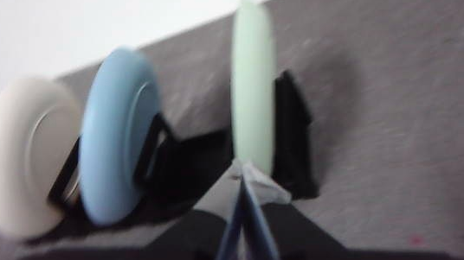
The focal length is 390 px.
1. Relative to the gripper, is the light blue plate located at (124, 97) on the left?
yes
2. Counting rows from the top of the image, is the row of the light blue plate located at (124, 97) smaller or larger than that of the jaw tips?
smaller
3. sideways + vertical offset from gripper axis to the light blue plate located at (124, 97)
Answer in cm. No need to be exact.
left: 11 cm, down: 6 cm
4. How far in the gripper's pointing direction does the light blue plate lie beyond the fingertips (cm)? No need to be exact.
24 cm
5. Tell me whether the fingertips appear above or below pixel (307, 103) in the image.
below
